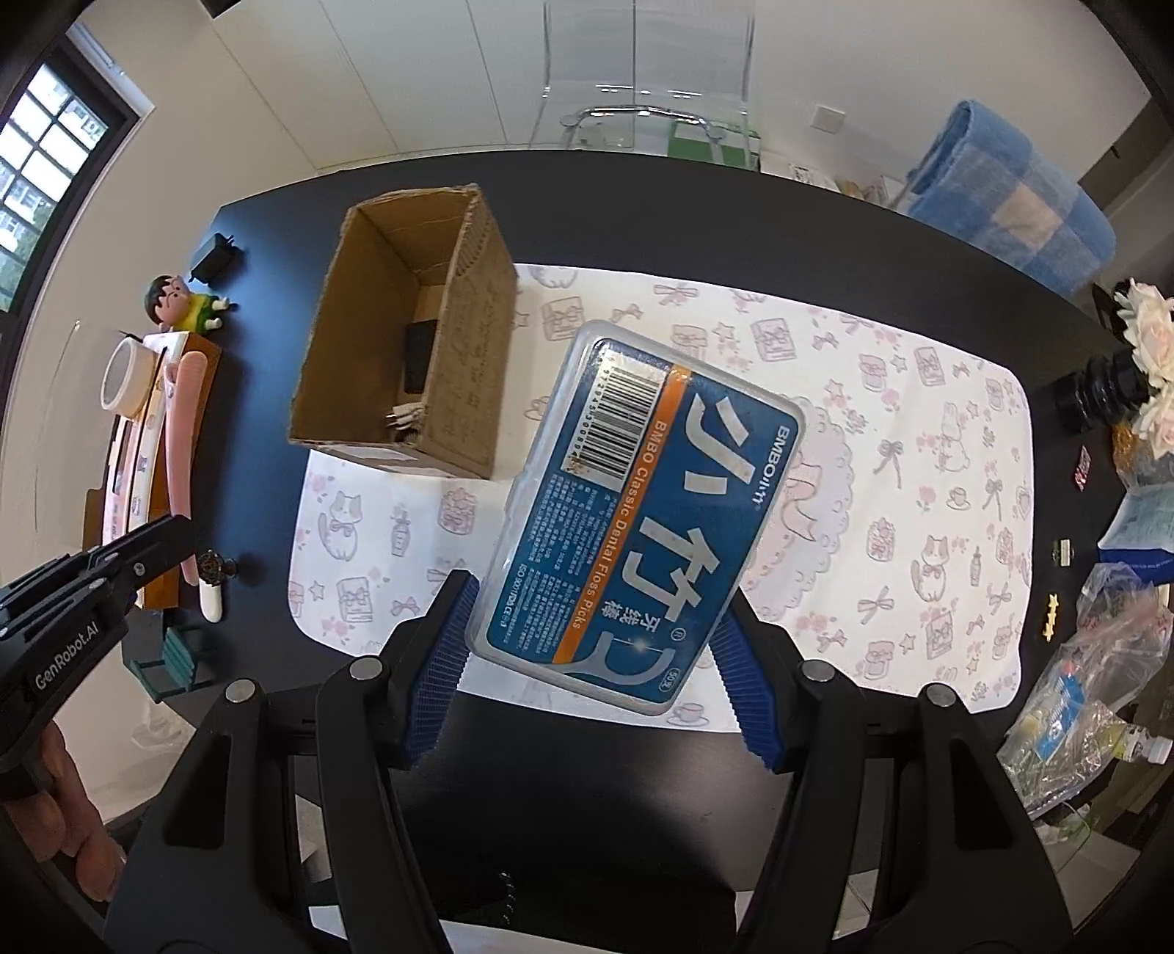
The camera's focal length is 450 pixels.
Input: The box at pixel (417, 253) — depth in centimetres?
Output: 34.8
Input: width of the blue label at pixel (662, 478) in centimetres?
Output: 4.8
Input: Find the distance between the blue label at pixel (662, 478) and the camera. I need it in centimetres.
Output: 9.4
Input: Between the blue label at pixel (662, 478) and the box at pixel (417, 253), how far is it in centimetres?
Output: 35.7
